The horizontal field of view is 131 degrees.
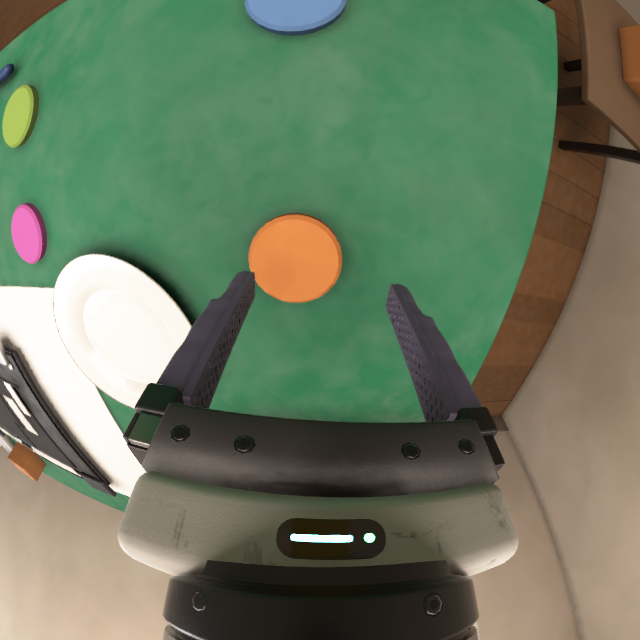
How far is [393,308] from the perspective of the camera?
6.01 inches

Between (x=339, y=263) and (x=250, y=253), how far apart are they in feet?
0.22

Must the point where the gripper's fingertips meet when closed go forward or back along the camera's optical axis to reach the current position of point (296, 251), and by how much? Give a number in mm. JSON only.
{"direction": "forward", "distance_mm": 34}

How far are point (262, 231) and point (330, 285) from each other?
6.7 centimetres

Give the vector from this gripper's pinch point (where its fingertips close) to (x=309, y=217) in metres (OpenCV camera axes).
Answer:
(-0.009, -0.055, 0.023)

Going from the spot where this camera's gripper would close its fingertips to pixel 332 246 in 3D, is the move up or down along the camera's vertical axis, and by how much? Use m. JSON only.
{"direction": "up", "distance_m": 0.035}

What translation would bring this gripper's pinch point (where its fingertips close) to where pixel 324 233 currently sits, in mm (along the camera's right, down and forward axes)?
(2, -44, 27)

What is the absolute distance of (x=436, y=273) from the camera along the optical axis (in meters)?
0.22

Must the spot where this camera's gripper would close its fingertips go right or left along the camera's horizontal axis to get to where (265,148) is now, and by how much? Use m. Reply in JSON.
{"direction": "left", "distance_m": 0.040}

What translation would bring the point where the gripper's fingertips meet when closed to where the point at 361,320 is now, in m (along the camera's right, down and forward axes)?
(0.035, 0.019, 0.078)

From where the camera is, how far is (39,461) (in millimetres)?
558

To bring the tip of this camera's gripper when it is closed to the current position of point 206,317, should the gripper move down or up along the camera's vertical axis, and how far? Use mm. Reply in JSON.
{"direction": "down", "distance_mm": 17}

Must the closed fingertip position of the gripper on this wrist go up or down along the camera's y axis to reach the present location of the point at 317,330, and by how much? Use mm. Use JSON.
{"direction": "down", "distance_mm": 28}

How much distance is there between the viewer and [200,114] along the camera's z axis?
0.503ft

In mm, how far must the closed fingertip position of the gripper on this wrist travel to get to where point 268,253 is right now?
61

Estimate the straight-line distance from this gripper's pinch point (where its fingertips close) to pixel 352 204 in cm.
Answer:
7.5

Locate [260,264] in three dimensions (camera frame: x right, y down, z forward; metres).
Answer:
(-0.045, -0.042, 0.207)

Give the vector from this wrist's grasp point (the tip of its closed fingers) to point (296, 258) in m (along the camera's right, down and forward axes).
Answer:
(-0.019, -0.027, 0.037)

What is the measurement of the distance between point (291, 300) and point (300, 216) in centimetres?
6.8

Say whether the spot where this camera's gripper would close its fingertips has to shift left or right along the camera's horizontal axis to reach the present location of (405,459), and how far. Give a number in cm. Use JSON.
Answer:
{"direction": "right", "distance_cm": 1.8}
